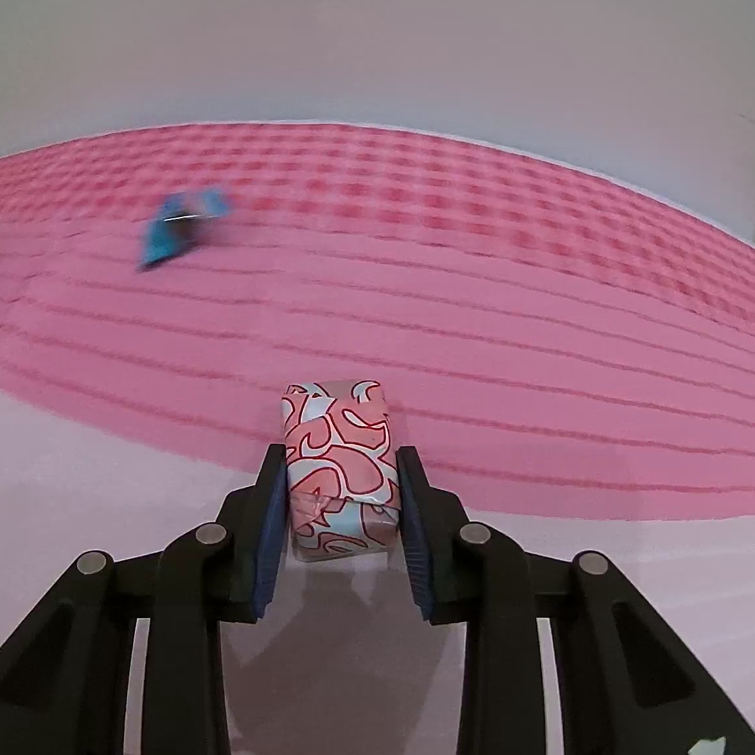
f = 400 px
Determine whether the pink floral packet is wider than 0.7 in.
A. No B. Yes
B
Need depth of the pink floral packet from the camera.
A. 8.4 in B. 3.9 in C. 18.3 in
B
